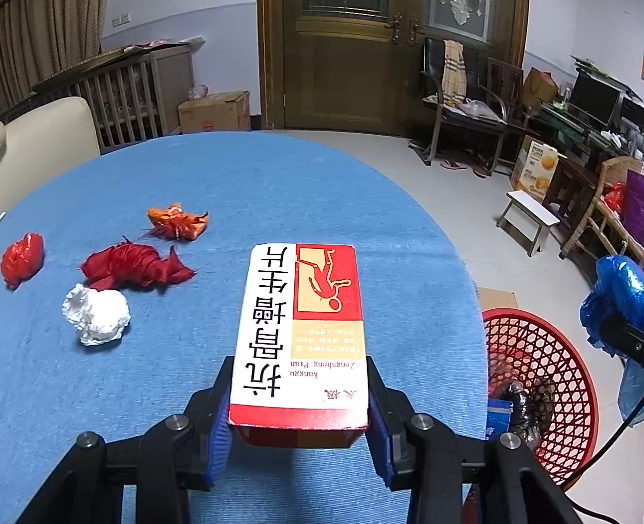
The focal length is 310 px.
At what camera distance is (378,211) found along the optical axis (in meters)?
0.388

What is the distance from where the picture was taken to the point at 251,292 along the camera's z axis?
117 mm

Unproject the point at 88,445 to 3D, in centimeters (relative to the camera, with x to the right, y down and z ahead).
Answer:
(-6.1, 4.8, 5.2)

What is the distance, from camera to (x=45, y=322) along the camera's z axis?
22.1 cm

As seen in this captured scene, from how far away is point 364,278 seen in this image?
295 millimetres

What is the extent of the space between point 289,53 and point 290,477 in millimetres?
2617

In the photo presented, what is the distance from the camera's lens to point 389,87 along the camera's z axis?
2237 millimetres

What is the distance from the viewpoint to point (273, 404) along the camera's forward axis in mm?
88

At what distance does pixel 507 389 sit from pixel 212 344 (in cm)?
39.1

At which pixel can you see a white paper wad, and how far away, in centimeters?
[97, 315], 19.8 centimeters

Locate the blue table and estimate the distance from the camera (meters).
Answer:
(246, 193), 0.407 meters

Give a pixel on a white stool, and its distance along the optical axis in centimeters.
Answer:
(529,212), 133.7 centimeters

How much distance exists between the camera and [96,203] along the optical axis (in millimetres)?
396

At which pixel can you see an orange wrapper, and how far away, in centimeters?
(176, 223), 31.3 centimeters

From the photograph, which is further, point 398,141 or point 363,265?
point 398,141

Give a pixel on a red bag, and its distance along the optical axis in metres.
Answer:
[136, 268], 0.252 metres

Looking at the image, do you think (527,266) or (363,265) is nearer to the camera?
(363,265)

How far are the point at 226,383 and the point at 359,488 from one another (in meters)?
0.131

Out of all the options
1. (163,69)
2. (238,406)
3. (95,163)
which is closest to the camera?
(238,406)

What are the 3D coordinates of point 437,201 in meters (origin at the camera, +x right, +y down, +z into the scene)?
(0.682, -0.360, 1.692)

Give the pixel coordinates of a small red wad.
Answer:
(22, 258)

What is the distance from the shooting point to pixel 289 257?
0.129m

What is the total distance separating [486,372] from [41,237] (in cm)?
53.3
